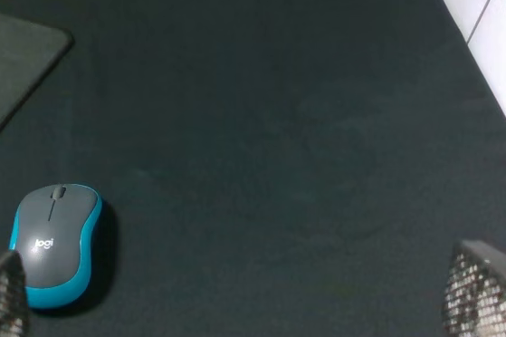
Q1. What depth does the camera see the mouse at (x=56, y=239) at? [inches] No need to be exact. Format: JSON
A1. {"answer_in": 14}

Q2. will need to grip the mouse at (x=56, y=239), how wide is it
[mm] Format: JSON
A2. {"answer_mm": 55}

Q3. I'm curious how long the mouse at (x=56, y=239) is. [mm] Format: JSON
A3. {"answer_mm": 87}

